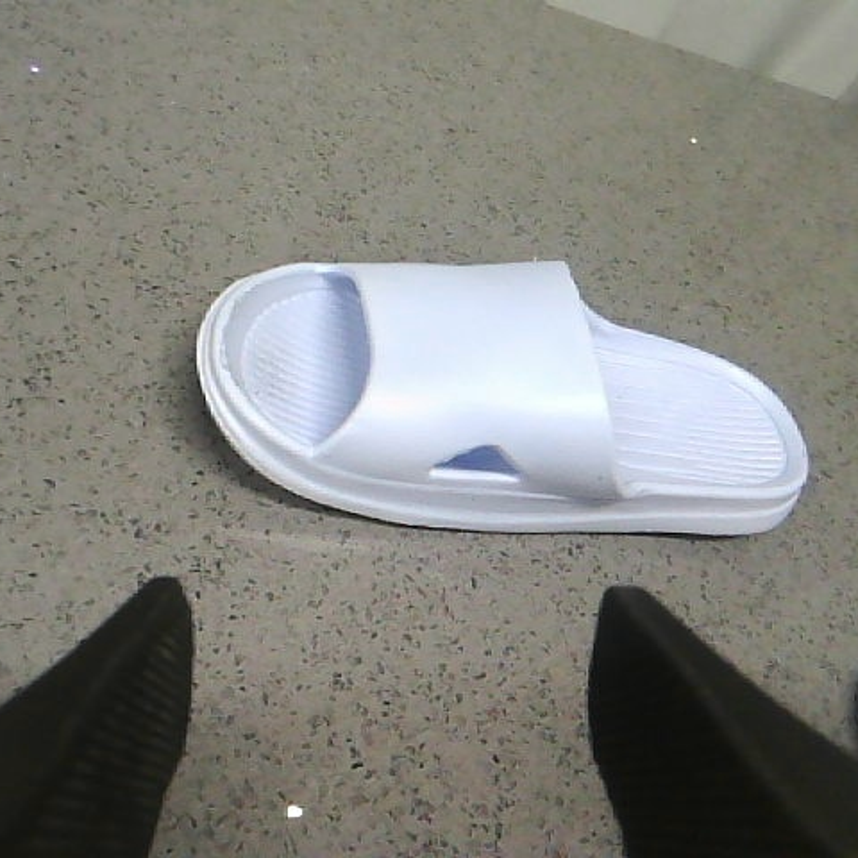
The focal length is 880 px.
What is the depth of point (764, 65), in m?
0.63
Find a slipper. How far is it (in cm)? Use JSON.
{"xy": [462, 397], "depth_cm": 27.2}
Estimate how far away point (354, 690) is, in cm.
25.2
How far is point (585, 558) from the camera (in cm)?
31.2
